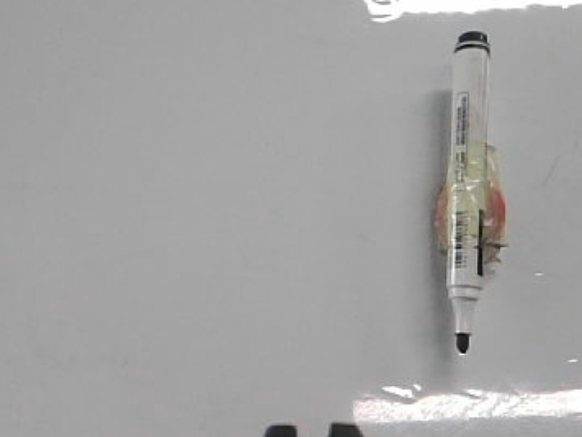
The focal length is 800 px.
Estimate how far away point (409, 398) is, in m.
0.335
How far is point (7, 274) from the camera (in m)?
0.347
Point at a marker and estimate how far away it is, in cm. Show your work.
Location: (470, 210)
Edges: (440, 193), (501, 193)
Size in the image = 501 - 440 = 61 px
Actual size: about 2.6 cm
Depth = focal length * actual size / size in the image = 800 * 2.6 / 61 = 34.1 cm
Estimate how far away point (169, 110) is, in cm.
36.7
